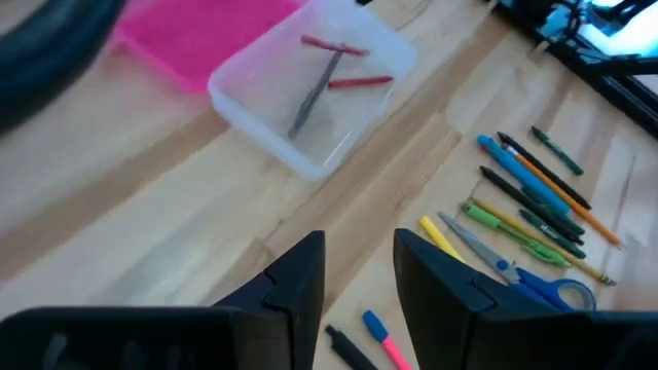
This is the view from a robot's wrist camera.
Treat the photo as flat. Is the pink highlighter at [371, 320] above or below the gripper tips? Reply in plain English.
The pink highlighter at [371, 320] appears below the gripper tips in the photo.
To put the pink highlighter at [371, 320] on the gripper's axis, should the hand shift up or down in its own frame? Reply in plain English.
Go down.
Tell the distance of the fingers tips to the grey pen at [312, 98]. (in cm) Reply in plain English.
26.9 cm from the fingertips.
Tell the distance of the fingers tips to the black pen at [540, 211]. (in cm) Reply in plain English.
35.4 cm from the fingertips.
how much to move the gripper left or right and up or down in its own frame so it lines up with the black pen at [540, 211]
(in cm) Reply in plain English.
Move 22.9 cm right and 9.9 cm down.
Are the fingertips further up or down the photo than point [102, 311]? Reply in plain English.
In the photo, the fingertips appear further up.
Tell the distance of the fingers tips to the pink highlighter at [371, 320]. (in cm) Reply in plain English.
18.2 cm from the fingertips.
